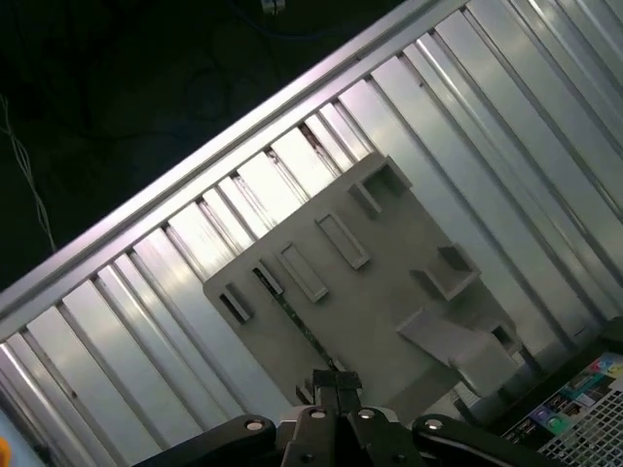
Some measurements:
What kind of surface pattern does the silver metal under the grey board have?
Parallel grooves

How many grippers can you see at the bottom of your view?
One

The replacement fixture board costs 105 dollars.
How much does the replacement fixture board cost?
105 dollars

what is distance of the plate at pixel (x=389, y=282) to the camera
35.3 cm.

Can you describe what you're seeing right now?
I see a grey fixture board with raised slots and holders resting on a ribbed metal surface, with my black gripper reaching in from the bottom and a dark area beyond the metal edge.

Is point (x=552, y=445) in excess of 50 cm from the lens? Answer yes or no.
No.

